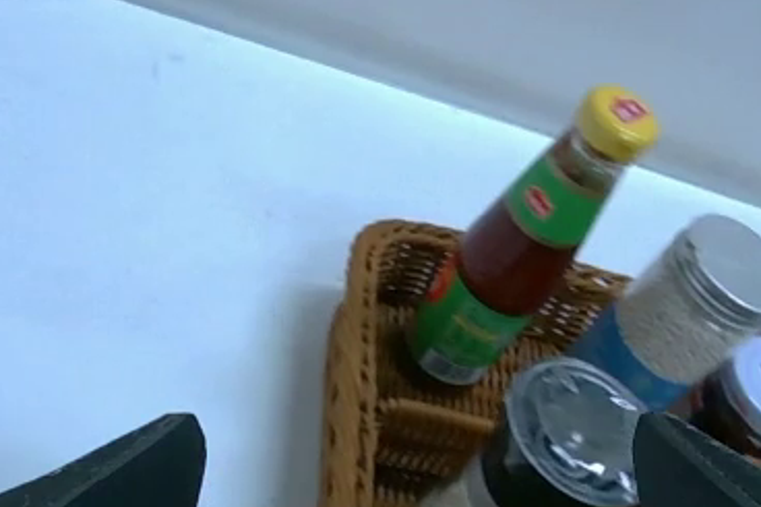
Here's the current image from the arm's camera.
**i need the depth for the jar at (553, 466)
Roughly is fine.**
27 centimetres.

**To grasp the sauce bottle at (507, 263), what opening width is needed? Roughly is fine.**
4 centimetres.

